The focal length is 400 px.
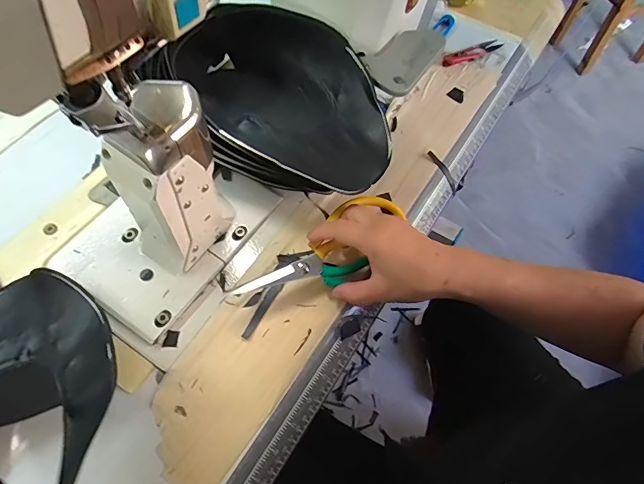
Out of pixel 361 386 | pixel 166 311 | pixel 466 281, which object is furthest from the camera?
pixel 361 386

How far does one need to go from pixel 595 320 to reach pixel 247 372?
31.3 centimetres

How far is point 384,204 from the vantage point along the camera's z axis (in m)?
0.426

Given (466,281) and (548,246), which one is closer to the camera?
(466,281)

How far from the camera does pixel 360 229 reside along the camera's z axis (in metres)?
0.367

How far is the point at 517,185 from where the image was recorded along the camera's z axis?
144.6 centimetres

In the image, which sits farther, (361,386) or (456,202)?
(456,202)

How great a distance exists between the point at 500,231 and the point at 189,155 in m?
1.252

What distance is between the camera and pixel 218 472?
0.336 metres

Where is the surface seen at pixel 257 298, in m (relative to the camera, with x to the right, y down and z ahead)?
(-0.064, 0.056, 0.408)

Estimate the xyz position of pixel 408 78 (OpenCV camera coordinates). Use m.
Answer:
(0.093, -0.176, 0.434)

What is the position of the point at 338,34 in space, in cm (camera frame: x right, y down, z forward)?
(1.8, -21.5, 42.1)

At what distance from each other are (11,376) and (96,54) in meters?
0.292

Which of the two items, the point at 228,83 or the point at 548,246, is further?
the point at 548,246

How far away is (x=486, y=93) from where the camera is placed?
544 millimetres

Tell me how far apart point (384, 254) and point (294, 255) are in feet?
0.382

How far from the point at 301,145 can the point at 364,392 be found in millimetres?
863

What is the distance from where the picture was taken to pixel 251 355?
38.1cm

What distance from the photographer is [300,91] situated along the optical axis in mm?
463

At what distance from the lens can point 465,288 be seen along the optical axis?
1.139 feet

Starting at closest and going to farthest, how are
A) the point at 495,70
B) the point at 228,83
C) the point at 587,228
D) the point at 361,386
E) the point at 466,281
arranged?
1. the point at 466,281
2. the point at 228,83
3. the point at 495,70
4. the point at 361,386
5. the point at 587,228

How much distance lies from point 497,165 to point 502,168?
0.024 meters

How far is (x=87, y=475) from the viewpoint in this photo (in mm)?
330
